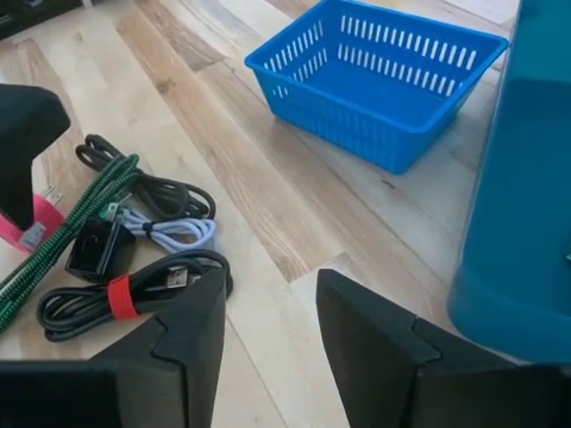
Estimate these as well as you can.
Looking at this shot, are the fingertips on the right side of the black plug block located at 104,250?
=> yes
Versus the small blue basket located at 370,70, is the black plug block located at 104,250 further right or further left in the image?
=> left
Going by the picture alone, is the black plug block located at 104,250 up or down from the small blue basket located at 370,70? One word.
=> down
